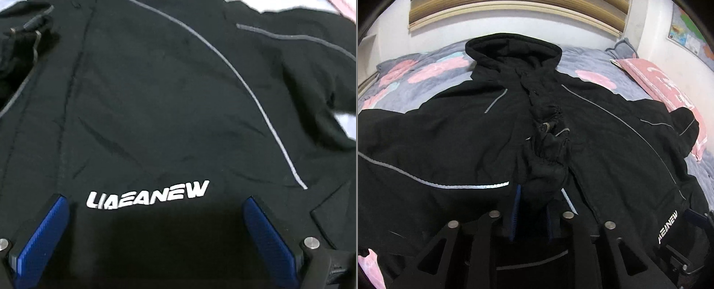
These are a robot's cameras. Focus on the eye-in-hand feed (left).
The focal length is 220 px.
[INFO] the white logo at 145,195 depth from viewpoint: 0.132 metres
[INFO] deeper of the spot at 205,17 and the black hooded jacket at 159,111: the spot at 205,17
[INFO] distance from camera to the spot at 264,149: 0.156 metres
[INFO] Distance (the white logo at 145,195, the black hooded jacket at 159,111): 0.067 metres
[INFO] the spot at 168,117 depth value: 0.167 metres
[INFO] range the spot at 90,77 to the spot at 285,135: 0.177 metres
